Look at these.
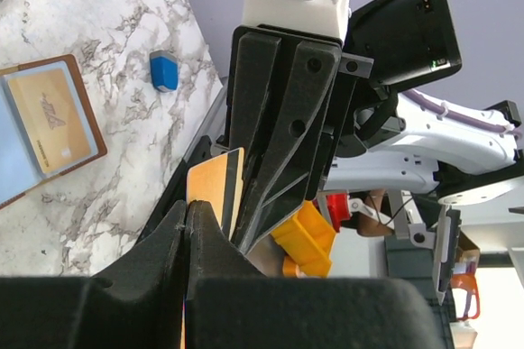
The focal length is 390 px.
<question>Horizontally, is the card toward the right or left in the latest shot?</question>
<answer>left</answer>
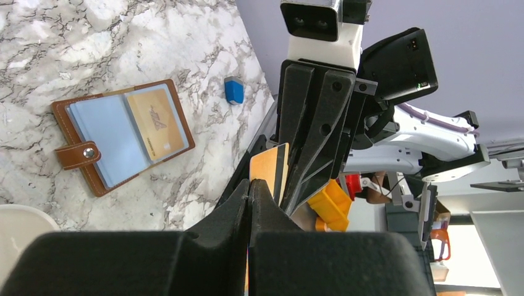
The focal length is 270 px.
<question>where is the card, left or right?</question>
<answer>left</answer>
